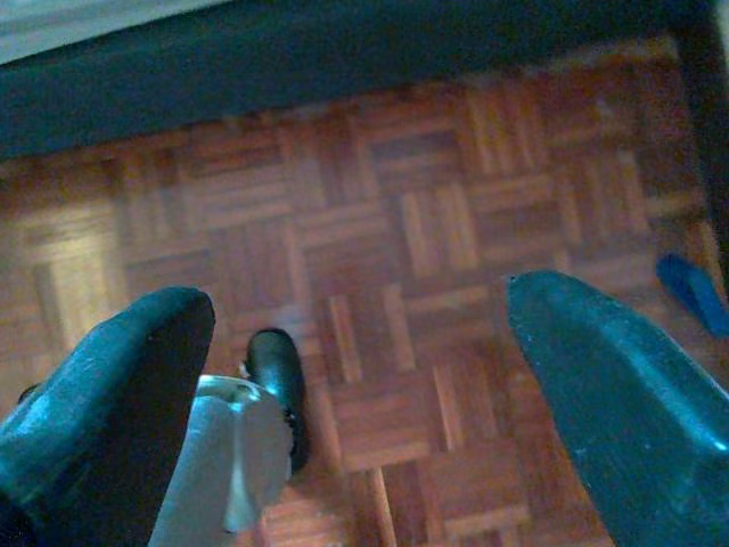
Question: What's the additional depth of the spot at pixel <386, 291> compared with the spot at pixel <640, 424>?
Answer: 58.8 centimeters

Question: From where the camera is, is the spot at pixel <153, 296> the more distant one compared to the spot at pixel <60, 293>?
Answer: no

Question: From the camera, how far is the spot at pixel <334, 148>?
Answer: 66.1 centimeters

Question: Which object, the spot at pixel <378, 364> or the spot at pixel <615, 304>, has more distance to the camera?
Answer: the spot at pixel <378, 364>

